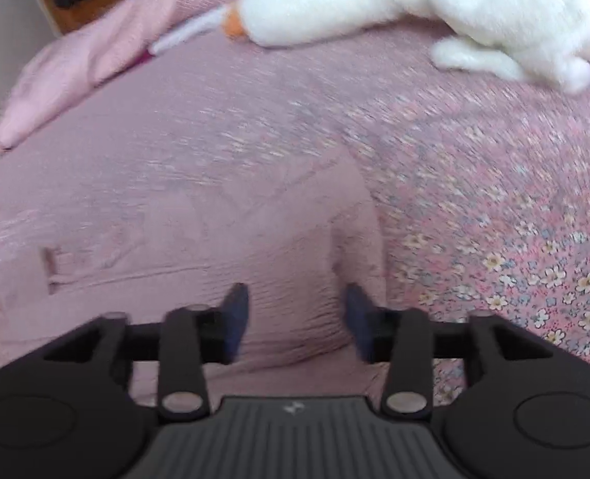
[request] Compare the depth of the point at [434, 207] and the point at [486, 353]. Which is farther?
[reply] point at [434, 207]
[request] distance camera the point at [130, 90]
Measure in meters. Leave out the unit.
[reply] 0.731
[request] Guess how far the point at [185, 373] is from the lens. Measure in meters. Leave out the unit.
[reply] 0.070
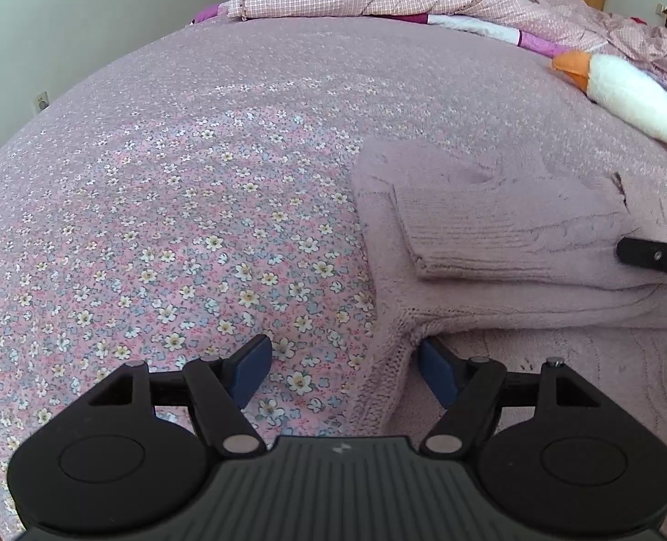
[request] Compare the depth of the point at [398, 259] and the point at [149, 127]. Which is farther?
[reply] point at [149, 127]
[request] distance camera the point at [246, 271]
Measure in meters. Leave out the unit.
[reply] 0.214
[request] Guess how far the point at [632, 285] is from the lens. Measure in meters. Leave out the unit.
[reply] 0.175
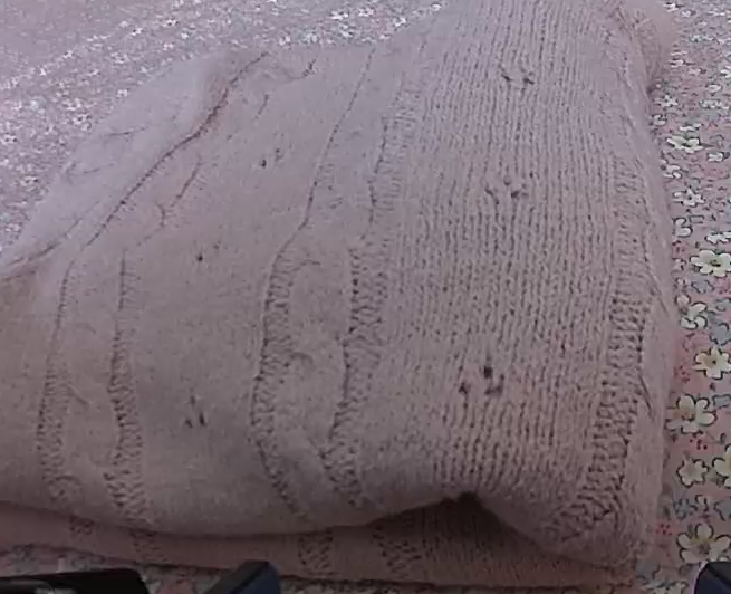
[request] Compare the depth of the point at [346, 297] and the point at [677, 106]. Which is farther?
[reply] point at [677, 106]
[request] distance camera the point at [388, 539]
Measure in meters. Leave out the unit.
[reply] 0.178
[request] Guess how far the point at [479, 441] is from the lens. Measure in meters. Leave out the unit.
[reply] 0.149
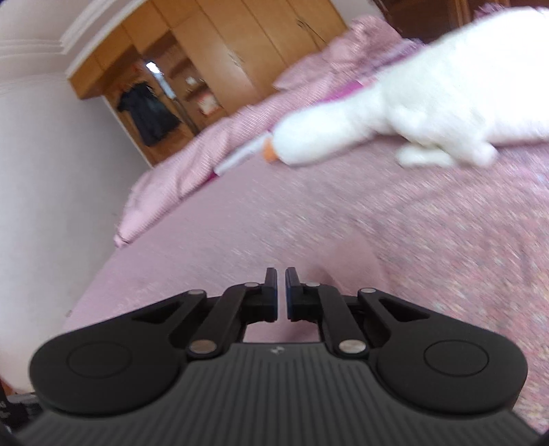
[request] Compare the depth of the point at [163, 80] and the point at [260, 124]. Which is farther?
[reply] point at [163, 80]
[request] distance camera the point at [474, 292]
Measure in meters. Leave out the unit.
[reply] 0.160
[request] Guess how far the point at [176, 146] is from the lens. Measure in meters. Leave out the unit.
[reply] 3.391
